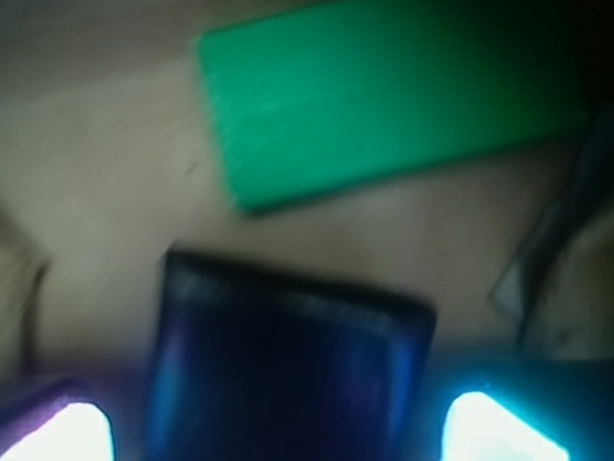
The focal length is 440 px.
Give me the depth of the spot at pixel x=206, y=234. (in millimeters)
86
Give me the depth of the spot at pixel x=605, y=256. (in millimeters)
97
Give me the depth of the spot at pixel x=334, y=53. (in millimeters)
81
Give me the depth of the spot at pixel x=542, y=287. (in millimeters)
95
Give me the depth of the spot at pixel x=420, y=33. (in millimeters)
83
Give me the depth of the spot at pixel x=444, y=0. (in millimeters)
83
